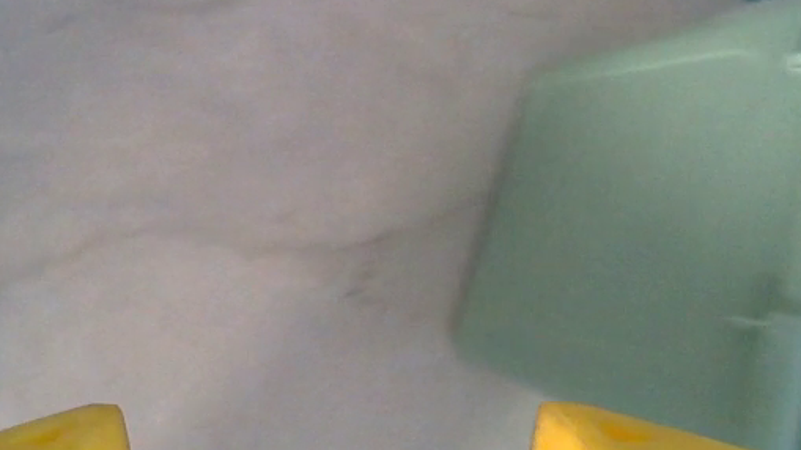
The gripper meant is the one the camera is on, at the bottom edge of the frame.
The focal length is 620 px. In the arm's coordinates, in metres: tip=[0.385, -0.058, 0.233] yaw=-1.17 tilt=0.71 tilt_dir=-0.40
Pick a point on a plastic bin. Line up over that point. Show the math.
Plastic bin: pixel (653, 279)
Where the gripper would land: (77, 288)
Offset right in the picture ≈ 0.213 m
Offset up in the picture ≈ 0.003 m
Picture right, in the arm's axes = (cos(yaw), sin(yaw)) = (cos(-1.17), sin(-1.17)) = (0.390, -0.921)
Picture up, in the arm's axes = (-sin(yaw), cos(yaw)) = (0.921, 0.390)
Move = offset right × picture right + offset up × picture up = 0.213 × (0.390, -0.921) + 0.003 × (0.921, 0.390) = (0.086, -0.195) m
Target = tip + move = (0.385, -0.058) + (0.086, -0.195) = (0.471, -0.253) m
Length of the move = √(0.086² + (-0.195)²) = 0.213 m
Already lined up (within 0.02 m)? 0.213 ≥ 0.02, so no
